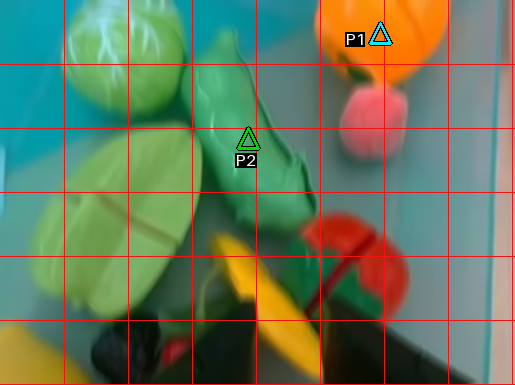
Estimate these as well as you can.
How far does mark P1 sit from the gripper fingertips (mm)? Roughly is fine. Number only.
121

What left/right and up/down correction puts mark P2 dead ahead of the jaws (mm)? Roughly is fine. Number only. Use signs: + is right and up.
-12, +38

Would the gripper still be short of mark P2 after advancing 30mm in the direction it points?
yes

